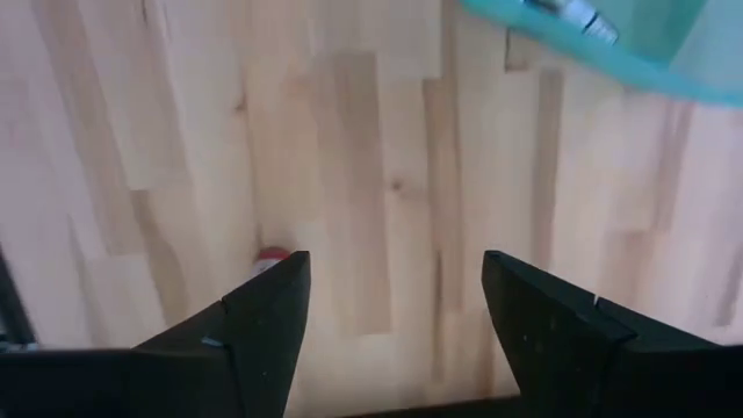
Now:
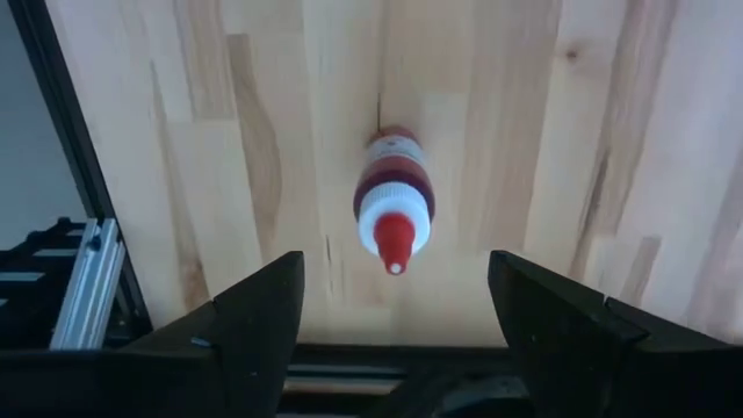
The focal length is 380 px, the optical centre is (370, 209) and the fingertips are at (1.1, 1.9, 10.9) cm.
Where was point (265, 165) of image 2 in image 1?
[171, 285]
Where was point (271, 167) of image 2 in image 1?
[176, 286]
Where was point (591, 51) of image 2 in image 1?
[410, 183]
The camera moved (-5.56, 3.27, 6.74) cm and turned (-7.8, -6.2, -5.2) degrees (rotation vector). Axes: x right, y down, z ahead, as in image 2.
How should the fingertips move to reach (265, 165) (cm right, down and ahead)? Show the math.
Match in image 1: (171, 285)
Lens distortion: small
Corrected for the turn = (171, 285) rotated by (7.8, 6.2, 5.2) degrees = (220, 215)
Parallax in y = 215 - 165 = 50 px
Pixels from centre = 215 - 209 = 6 px
Depth = (focal length * move down - pixels from centre * move ahead) / parallax = (380 * 3.27 - 6 * 6.74) / 50 = (1242.6 - 40.44) / 50 = 1202.16 / 50 = 24.0 cm
Right of the camera = (x - centre x) * depth / focal length = (265 - 370) * 24.0 / 380 = -6.6 cm
Down from the camera = (y - centre y) * depth / focal length = (165 - 209) * 24.0 / 380 = -2.8 cm
From the fingertips = (right, down, depth) - fingertips = (-6.6, -2.8, 24.0) - (1.1, 1.9, 10.9) = (-7.7, -4.7, 13.1) cm
Between the fingers? no
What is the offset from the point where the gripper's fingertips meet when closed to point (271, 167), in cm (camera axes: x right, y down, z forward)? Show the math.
Match in image 1: (176, 286)
Lens distortion: small
Corrected for the turn = (176, 286) rotated by (7.8, 6.2, 5.2) degrees = (224, 216)
Parallax in y = 216 - 167 = 49 px
Pixels from centre = 216 - 209 = 7 px
Depth = (focal length * move down - pixels from centre * move ahead) / parallax = (380 * 3.27 - 7 * 6.74) / 49 = (1242.6 - 47.18) / 49 = 1195.42 / 49 = 24.4 cm
Right of the camera = (x - centre x) * depth / focal length = (271 - 370) * 24.4 / 380 = -6.4 cm
Down from the camera = (y - centre y) * depth / focal length = (167 - 209) * 24.4 / 380 = -2.7 cm
From the fingertips = (right, down, depth) - fingertips = (-6.4, -2.7, 24.4) - (1.1, 1.9, 10.9) = (-7.5, -4.6, 13.5) cm
Between the fingers? no
